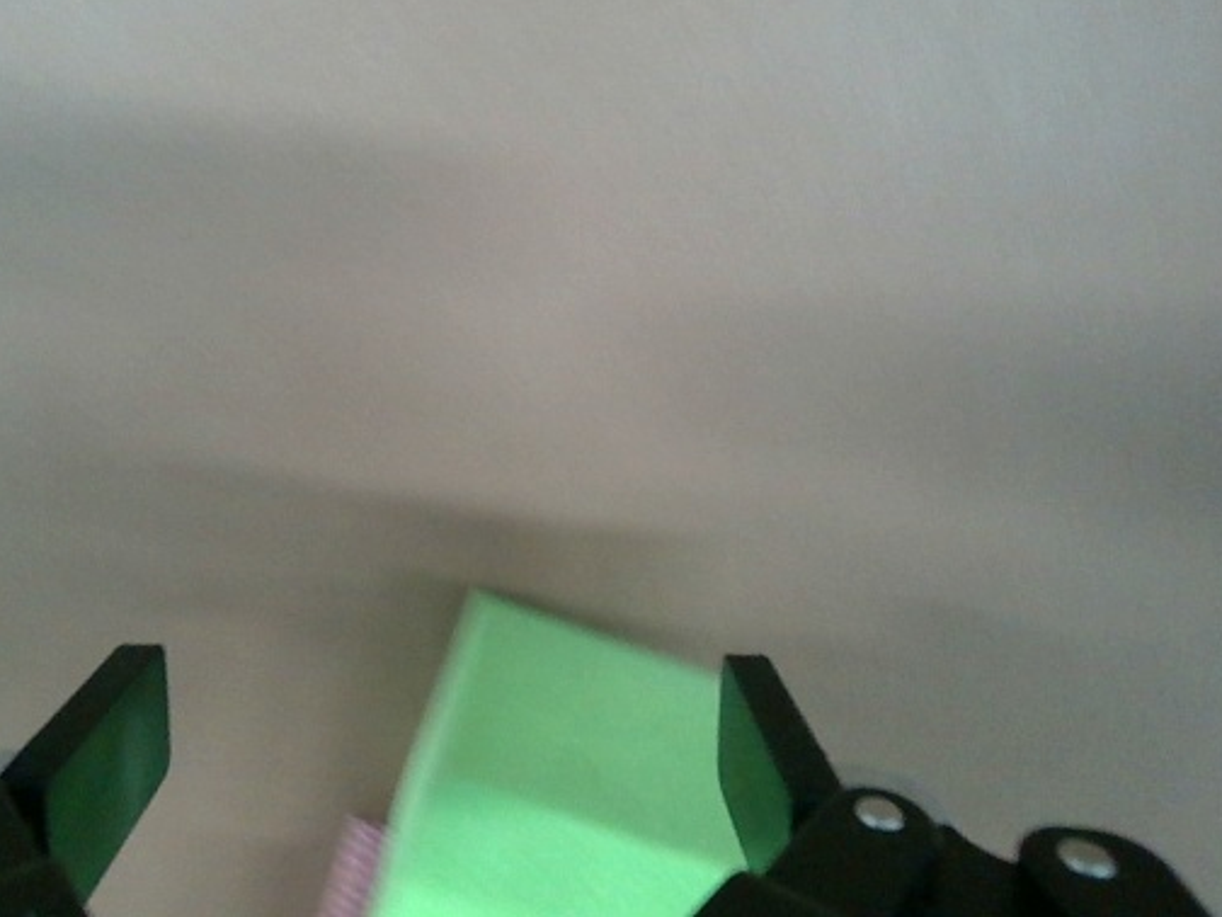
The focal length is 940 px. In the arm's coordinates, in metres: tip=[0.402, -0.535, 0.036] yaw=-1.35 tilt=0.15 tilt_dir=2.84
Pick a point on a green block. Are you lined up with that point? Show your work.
Green block: pixel (558, 789)
Spot straight below the gripper: (445, 700)
Gap right in the picture ≈ 0.020 m
Gap up in the picture ≈ -0.009 m
Picture right, in the arm's axes = (cos(yaw), sin(yaw)) = (cos(-1.35), sin(-1.35)) = (0.219, -0.976)
Picture up, in the arm's axes = (-sin(yaw), cos(yaw)) = (0.976, 0.219)
Move = gap right · picture right + gap up · picture up = 0.020 · (0.219, -0.976) + (-0.009) · (0.976, 0.219) = (-0.004, -0.021) m
New position = tip + move = (0.402, -0.535) + (-0.004, -0.021) = (0.398, -0.556) m
Distance to move = √((-0.004)² + (-0.021)²) = 0.021 m
Lined up (within 0.02 m)? 0.021 ≥ 0.02, so no
